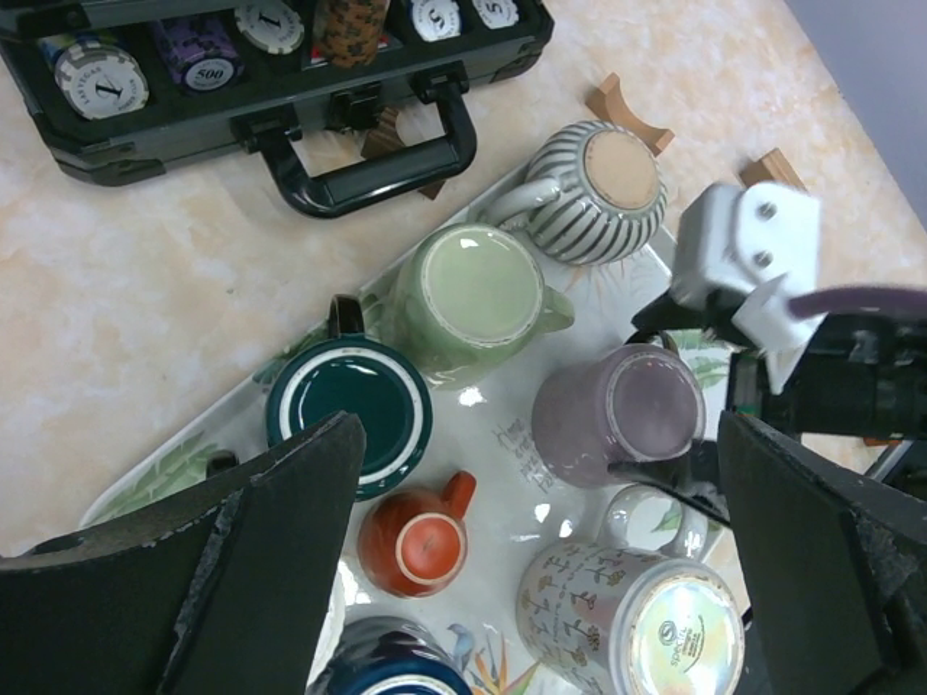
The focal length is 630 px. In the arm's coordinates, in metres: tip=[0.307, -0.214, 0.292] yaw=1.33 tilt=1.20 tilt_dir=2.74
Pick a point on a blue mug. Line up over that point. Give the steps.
Blue mug: pixel (388, 662)
Spot straight below the gripper: (395, 486)
Offset right in the picture ≈ 0.004 m
Offset up in the picture ≈ -0.082 m
Picture right, in the arm's axes = (cos(yaw), sin(yaw)) = (cos(1.33), sin(1.33)) = (0.238, 0.971)
Picture up, in the arm's axes = (-sin(yaw), cos(yaw)) = (-0.971, 0.238)
Move = offset right × picture right + offset up × picture up = 0.004 × (0.238, 0.971) + (-0.082) × (-0.971, 0.238) = (0.081, -0.016) m
Target = tip + move = (0.307, -0.214) + (0.081, -0.016) = (0.388, -0.230) m
Distance to move = √(0.081² + (-0.016)²) = 0.083 m
Lined up before the move (within 0.02 m)? 0.083 ≥ 0.02, so no
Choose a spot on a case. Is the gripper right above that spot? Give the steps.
Case: pixel (290, 94)
Spot straight below the gripper: (395, 486)
Offset right in the picture ≈ -0.075 m
Offset up in the picture ≈ 0.225 m
Picture right, in the arm's axes = (cos(yaw), sin(yaw)) = (cos(1.33), sin(1.33)) = (0.238, 0.971)
Picture up, in the arm's axes = (-sin(yaw), cos(yaw)) = (-0.971, 0.238)
Move = offset right × picture right + offset up × picture up = -0.075 × (0.238, 0.971) + 0.225 × (-0.971, 0.238) = (-0.236, -0.019) m
Target = tip + move = (0.307, -0.214) + (-0.236, -0.019) = (0.071, -0.233) m
Distance to move = √((-0.236)² + (-0.019)²) = 0.237 m
Lined up (within 0.02 m)? 0.237 ≥ 0.02, so no
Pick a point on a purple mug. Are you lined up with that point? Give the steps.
Purple mug: pixel (619, 411)
Spot straight below the gripper: (395, 486)
Offset right in the picture ≈ 0.128 m
Offset up in the picture ≈ 0.047 m
Picture right, in the arm's axes = (cos(yaw), sin(yaw)) = (cos(1.33), sin(1.33)) = (0.238, 0.971)
Picture up, in the arm's axes = (-sin(yaw), cos(yaw)) = (-0.971, 0.238)
Move = offset right × picture right + offset up × picture up = 0.128 × (0.238, 0.971) + 0.047 × (-0.971, 0.238) = (-0.015, 0.135) m
Target = tip + move = (0.307, -0.214) + (-0.015, 0.135) = (0.292, -0.079) m
Distance to move = √((-0.015)² + 0.135²) = 0.136 m
Lined up (within 0.02 m)? 0.136 ≥ 0.02, so no
